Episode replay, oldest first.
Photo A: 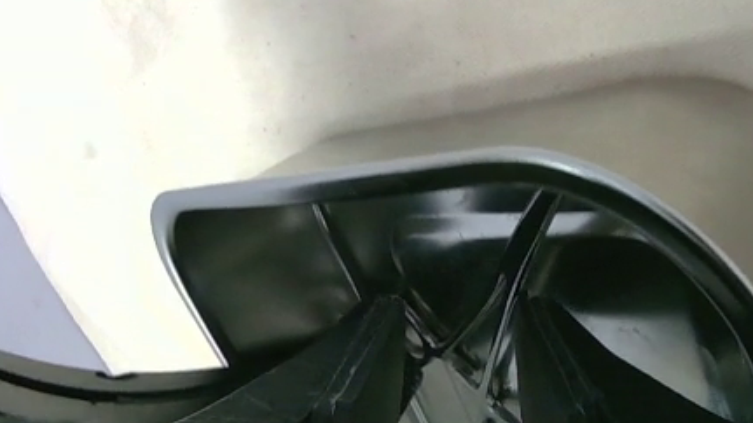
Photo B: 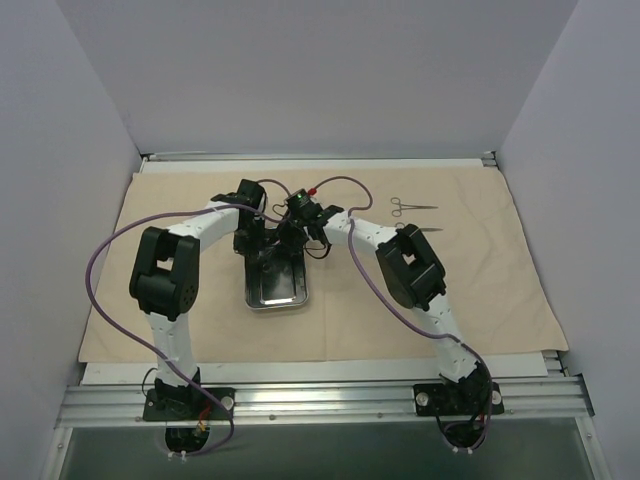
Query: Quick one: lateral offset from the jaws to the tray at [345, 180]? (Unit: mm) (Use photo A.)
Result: left: 15 mm
